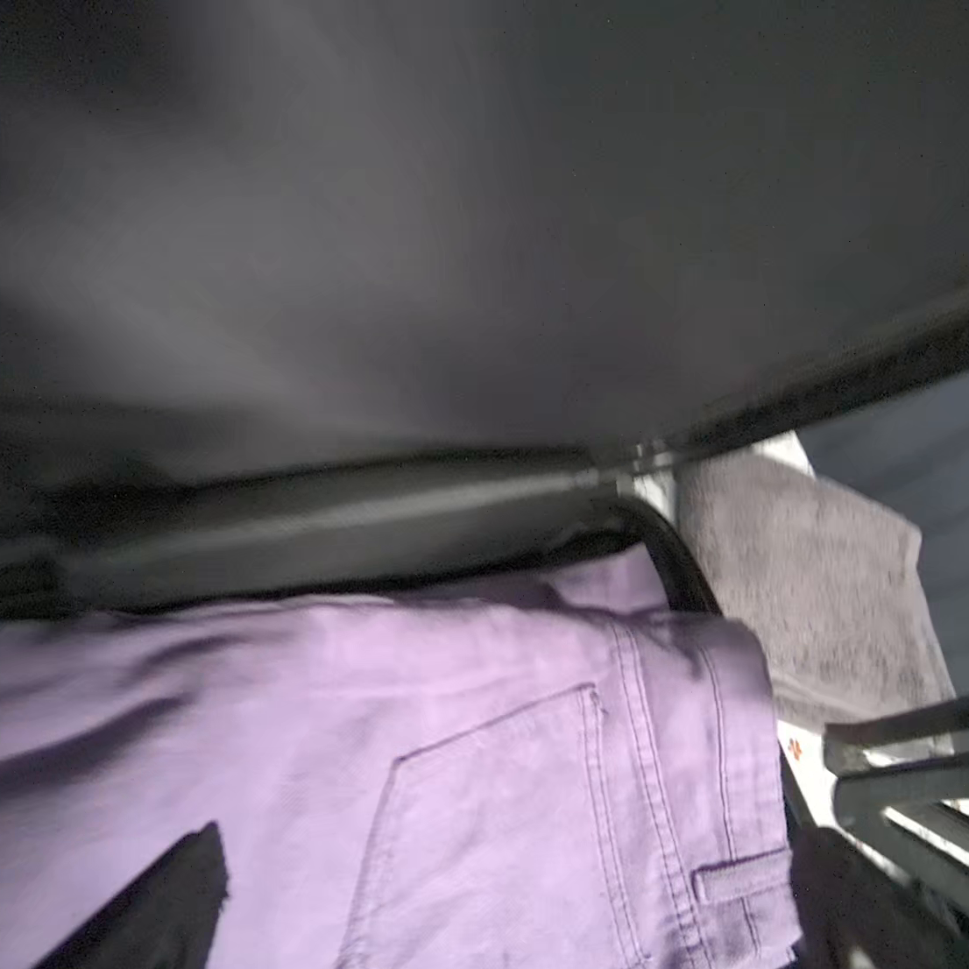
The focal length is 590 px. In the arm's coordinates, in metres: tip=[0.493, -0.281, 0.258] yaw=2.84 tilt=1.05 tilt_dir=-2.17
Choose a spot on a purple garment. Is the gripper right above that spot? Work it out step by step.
Purple garment: at (484, 782)
Going straight down, the gripper lands at: (308, 880)
Offset right in the picture: about 0.070 m
Offset up in the picture: about 0.033 m
Picture right, in the arm's axes = (cos(yaw), sin(yaw)) = (cos(2.84), sin(2.84)) = (-0.955, 0.297)
Picture up, in the arm's axes = (-sin(yaw), cos(yaw)) = (-0.297, -0.955)
Move = offset right * picture right + offset up * picture up = 0.070 * (-0.955, 0.297) + 0.033 * (-0.297, -0.955) = (-0.077, -0.011) m
Target = tip + move = (0.493, -0.281) + (-0.077, -0.011) = (0.416, -0.292) m
Length of the move = sqrt((-0.077)^2 + (-0.011)^2) = 0.078 m
Lined up (within 0.02 m)? 0.078 >= 0.02, so no
